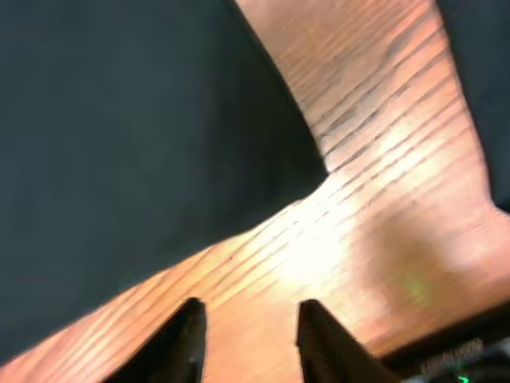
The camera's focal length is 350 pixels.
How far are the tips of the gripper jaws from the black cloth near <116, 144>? 13.3 centimeters away.
